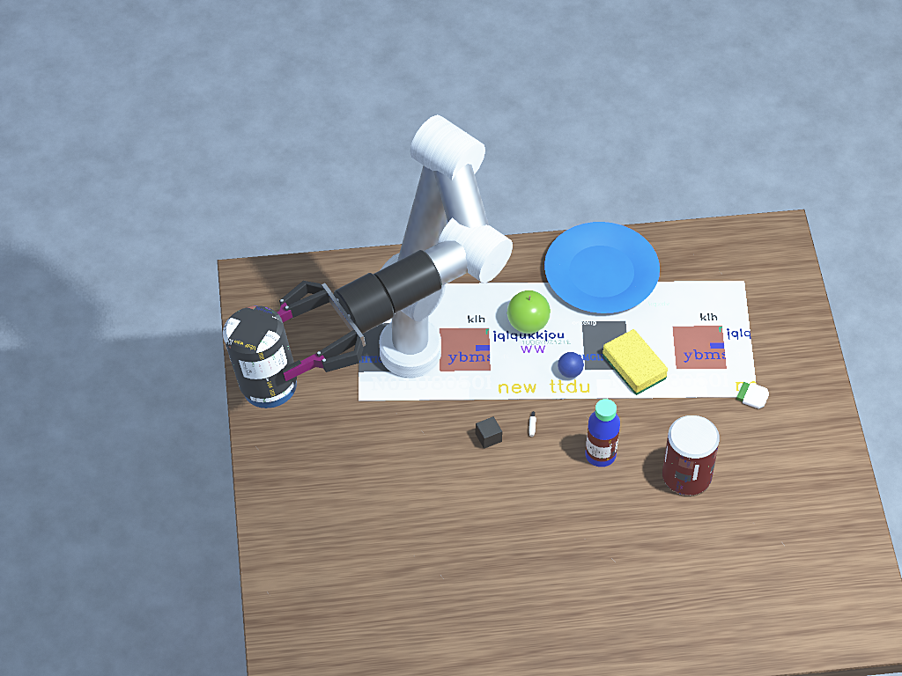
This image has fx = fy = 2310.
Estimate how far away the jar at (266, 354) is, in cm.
309.3
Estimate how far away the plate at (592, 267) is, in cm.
360.7
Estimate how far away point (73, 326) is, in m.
4.310
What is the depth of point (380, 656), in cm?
323.0
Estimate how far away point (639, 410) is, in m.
3.475
